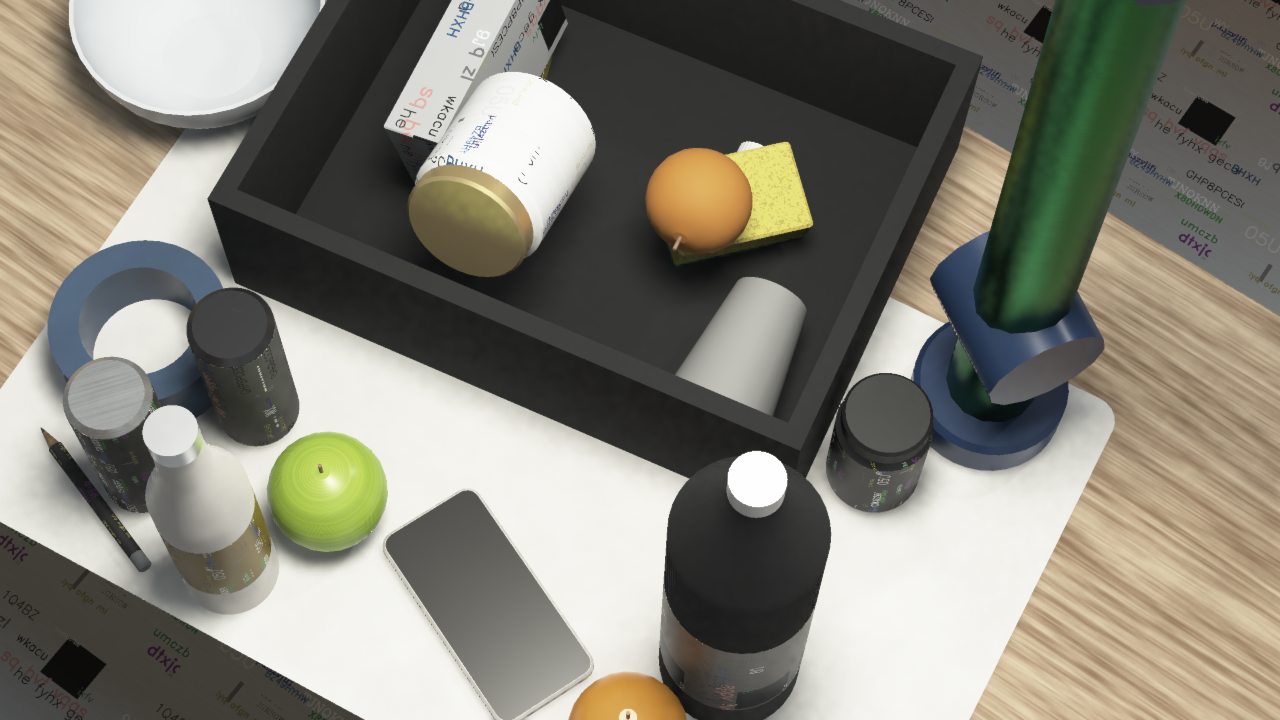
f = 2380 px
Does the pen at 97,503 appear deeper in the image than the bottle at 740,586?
yes
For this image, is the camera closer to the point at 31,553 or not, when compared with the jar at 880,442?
no
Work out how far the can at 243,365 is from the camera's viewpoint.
4.7 feet
